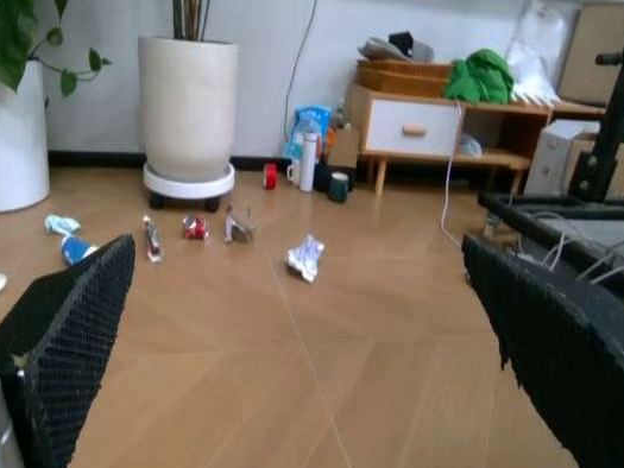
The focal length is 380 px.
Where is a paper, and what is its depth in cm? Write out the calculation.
Position in the image: (303, 258)
Edge pixels: (294, 273), (320, 242)
Span in the image = √((320 - 294)² + (273 - 242)²) = 40 px
Real span ≈ 12.8 cm
Distance from the camera = focal length · real span / span in the image = 380 · 12.8 / 40 = 121.6 cm
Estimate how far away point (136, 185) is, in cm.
176.1
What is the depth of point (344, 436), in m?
0.768
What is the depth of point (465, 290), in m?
1.272
